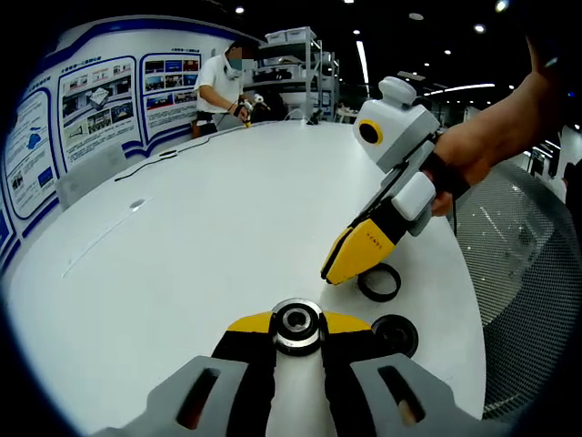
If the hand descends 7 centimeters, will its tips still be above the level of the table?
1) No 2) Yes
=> 1) No
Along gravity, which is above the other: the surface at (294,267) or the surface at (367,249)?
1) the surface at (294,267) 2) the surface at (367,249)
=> 2) the surface at (367,249)
